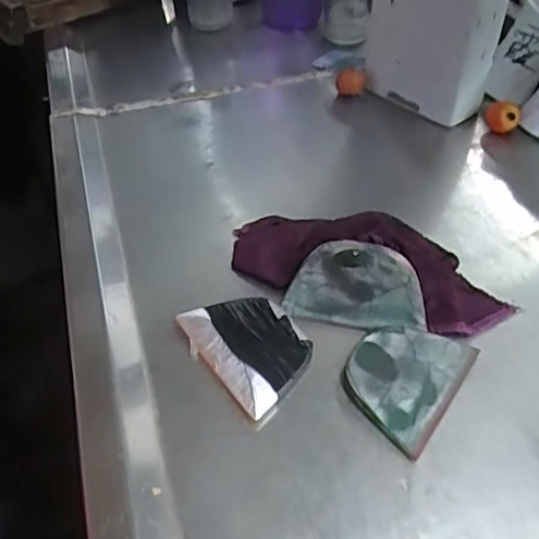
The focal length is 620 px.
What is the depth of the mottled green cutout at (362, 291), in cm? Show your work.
Edges: (283, 298), (426, 321)
True size ≈ 9.4 cm
Size in the image = √((426 − 283)² + (321 − 298)²) = 145 px
Depth = focal length × true size / size in the image = 620 × 9.4 / 145 = 40.2 cm
